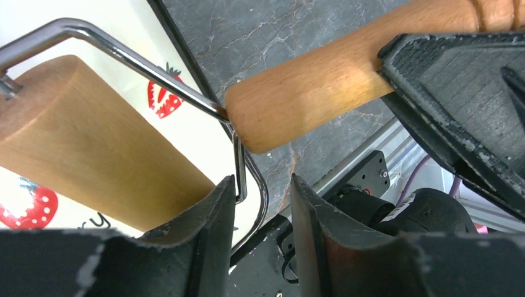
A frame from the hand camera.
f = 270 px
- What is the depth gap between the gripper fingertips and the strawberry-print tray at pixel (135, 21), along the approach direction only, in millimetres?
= 118
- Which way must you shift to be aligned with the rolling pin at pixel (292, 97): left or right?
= right
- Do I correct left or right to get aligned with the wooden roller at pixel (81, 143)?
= left
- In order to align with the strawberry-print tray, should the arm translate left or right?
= left
